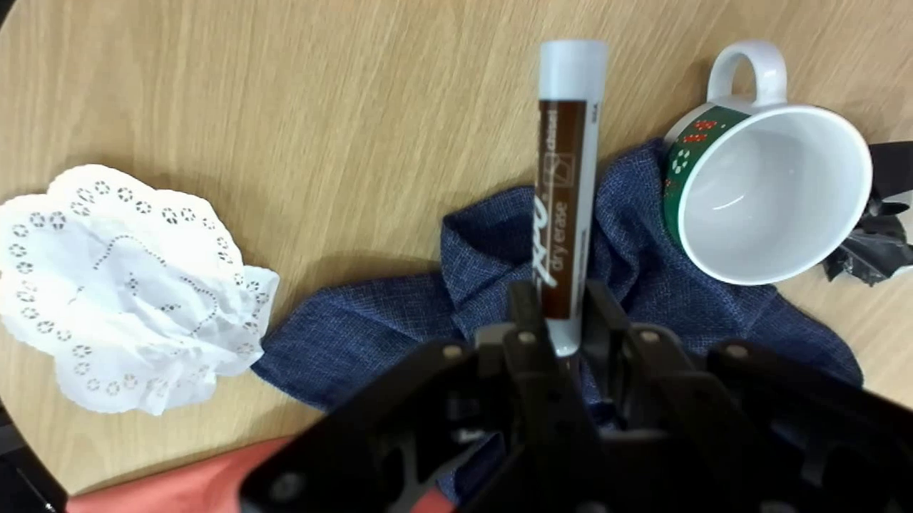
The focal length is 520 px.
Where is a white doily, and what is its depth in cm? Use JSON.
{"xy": [135, 285], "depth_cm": 42.3}
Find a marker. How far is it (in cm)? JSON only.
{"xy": [563, 206], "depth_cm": 15.2}
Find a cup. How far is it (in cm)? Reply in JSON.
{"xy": [777, 196], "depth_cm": 39.1}
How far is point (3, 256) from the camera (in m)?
0.412
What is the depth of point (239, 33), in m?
0.354
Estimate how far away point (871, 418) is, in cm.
9.7
